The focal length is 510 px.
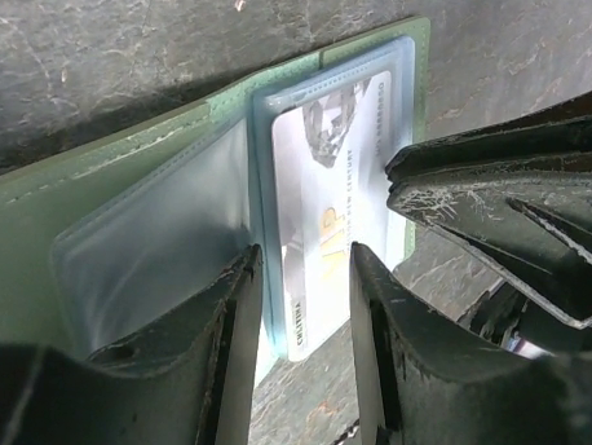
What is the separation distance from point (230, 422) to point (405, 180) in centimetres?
9.5

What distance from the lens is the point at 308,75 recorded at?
0.449 ft

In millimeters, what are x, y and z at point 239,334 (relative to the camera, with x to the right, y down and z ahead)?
(-11, 22, 100)

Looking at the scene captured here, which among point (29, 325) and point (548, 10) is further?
point (548, 10)

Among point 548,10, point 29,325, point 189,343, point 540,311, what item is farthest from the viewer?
point 540,311

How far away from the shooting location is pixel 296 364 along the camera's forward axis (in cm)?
20.5

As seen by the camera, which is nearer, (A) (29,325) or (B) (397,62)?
(A) (29,325)

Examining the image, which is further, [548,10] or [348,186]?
[548,10]

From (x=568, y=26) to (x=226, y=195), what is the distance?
27.9cm

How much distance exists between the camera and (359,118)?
0.152 meters

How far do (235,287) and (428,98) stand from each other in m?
0.132

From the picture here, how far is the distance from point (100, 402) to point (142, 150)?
0.074 metres

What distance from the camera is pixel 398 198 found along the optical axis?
0.520 feet

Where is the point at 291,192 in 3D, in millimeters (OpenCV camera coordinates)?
(-1, -9, 141)

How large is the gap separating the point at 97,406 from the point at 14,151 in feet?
0.227

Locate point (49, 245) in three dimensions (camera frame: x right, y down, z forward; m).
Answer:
(-0.048, 0.004, 0.099)

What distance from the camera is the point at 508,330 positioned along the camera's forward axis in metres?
0.423

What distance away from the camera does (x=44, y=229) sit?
0.098m

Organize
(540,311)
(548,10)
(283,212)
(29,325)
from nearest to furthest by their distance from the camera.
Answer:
1. (29,325)
2. (283,212)
3. (548,10)
4. (540,311)

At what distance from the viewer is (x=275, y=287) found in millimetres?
157

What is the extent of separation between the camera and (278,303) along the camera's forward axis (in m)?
0.159

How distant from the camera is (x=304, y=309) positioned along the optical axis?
0.167m
